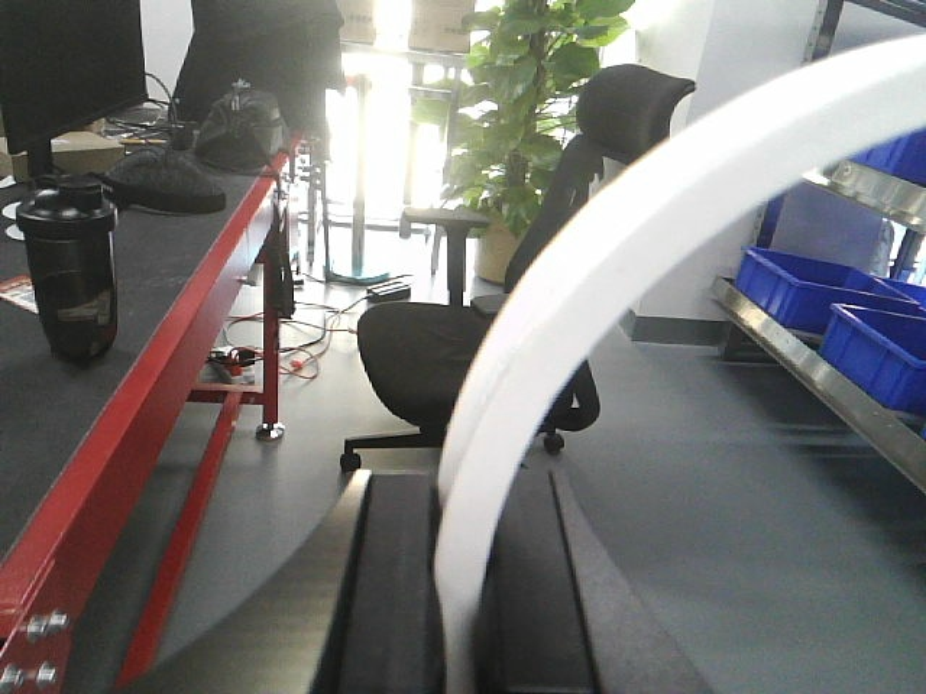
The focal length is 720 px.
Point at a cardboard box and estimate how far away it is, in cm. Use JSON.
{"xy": [78, 152], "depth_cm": 151.6}
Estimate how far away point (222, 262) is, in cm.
115.5
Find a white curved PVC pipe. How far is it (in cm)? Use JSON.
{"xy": [841, 104], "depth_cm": 7.4}
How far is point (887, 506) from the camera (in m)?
2.074
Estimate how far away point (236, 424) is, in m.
2.085
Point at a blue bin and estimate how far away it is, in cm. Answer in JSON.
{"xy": [873, 346], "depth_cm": 193.7}
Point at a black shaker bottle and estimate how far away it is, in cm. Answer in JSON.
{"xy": [65, 220], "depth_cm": 65.5}
